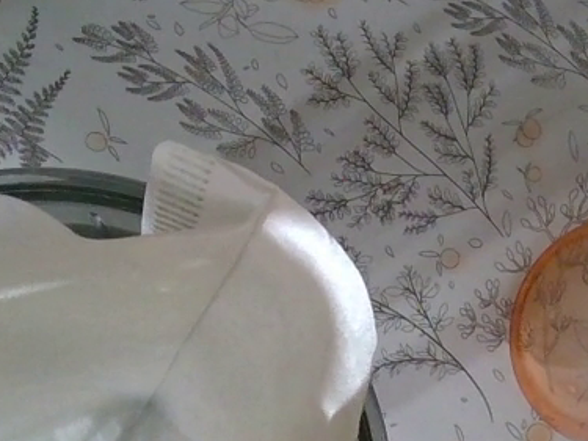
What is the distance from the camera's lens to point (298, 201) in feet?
0.874

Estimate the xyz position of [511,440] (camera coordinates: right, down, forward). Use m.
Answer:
(0.101, 0.102, 0.275)

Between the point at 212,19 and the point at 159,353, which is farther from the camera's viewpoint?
the point at 212,19

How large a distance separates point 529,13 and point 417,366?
0.167m

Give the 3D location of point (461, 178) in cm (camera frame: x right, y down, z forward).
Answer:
(7.5, -1.9, 27.4)

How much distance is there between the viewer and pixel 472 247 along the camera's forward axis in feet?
0.899

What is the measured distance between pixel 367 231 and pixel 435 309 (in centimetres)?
4.7

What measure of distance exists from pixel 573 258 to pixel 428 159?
81 mm

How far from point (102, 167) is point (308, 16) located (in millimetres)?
108

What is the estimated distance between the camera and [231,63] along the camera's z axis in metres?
0.264

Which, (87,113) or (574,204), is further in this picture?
(574,204)

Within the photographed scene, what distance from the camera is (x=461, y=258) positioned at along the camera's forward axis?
0.898 feet

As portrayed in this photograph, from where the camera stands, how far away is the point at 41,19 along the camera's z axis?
257 millimetres

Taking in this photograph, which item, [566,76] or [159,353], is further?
[566,76]

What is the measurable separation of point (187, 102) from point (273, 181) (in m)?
0.049

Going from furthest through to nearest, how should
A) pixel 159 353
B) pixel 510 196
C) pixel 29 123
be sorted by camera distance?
pixel 510 196 → pixel 29 123 → pixel 159 353

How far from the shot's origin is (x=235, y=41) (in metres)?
0.264

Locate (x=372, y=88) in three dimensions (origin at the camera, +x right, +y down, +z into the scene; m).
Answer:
(0.034, -0.057, 0.270)

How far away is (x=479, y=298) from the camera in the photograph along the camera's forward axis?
274mm

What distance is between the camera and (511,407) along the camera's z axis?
27.7 cm

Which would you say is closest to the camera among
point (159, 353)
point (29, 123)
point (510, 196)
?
point (159, 353)

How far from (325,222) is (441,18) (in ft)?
0.340

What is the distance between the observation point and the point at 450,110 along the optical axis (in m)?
0.274
